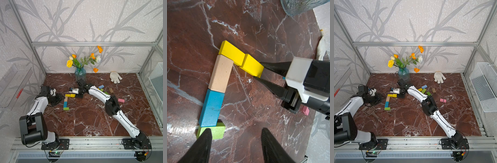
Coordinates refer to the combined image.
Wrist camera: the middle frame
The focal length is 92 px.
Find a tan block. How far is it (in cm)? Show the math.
Position in the image: (220, 73)
Endpoints: (216, 91), (226, 57)
Apparent span = sqrt((226 - 216)^2 + (91 - 57)^2) = 35 px
Actual span: about 5.9 cm
Distance = focal length * actual span / apparent span = 92 * 5.9 / 35 = 15.5 cm
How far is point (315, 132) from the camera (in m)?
0.708
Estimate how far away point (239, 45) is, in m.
0.194
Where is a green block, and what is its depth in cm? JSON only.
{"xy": [216, 130], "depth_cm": 17.3}
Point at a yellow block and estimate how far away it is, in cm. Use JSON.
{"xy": [231, 53], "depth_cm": 17.0}
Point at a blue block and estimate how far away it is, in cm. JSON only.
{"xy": [211, 108], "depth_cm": 15.9}
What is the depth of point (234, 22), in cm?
17.8
